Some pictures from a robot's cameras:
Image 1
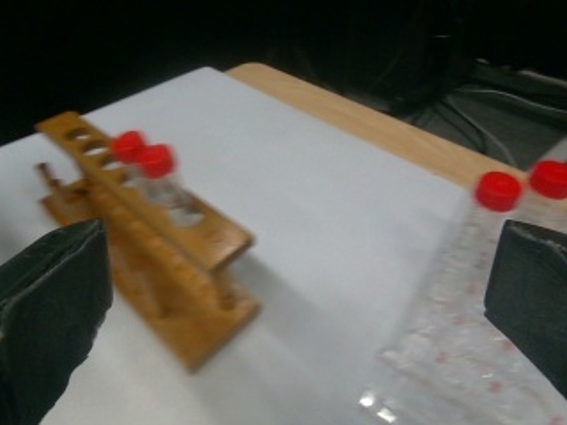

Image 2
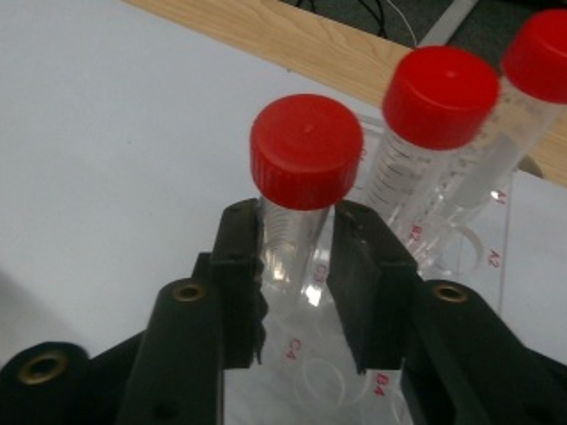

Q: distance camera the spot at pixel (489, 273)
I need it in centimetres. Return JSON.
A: {"value_cm": 19.7}
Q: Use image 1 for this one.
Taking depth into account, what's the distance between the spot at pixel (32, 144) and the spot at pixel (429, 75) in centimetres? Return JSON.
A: {"value_cm": 152.8}
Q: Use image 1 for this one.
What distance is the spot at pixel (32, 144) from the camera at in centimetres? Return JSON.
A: {"value_cm": 46.0}
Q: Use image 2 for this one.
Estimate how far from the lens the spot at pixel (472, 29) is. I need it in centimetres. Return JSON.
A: {"value_cm": 132.6}
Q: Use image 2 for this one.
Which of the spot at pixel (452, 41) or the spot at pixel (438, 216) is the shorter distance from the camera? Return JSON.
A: {"value": "spot at pixel (438, 216)"}
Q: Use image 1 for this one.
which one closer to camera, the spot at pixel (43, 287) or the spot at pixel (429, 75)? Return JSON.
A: {"value": "spot at pixel (43, 287)"}
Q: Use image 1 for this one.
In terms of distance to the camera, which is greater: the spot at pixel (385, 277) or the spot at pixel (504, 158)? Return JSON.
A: {"value": "spot at pixel (504, 158)"}
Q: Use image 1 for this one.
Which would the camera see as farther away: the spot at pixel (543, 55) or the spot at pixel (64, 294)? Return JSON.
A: {"value": "spot at pixel (543, 55)"}
